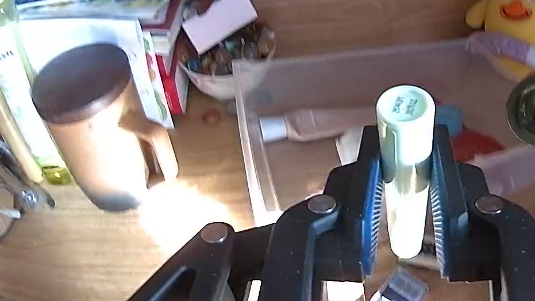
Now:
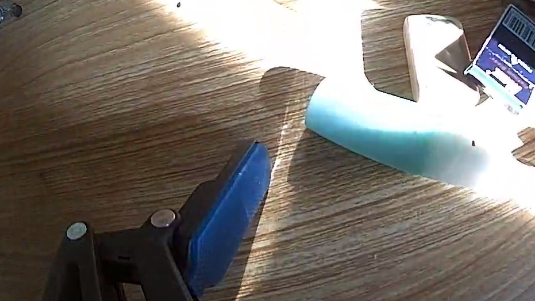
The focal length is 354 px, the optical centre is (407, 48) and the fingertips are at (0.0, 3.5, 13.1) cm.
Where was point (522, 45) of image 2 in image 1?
[401, 298]
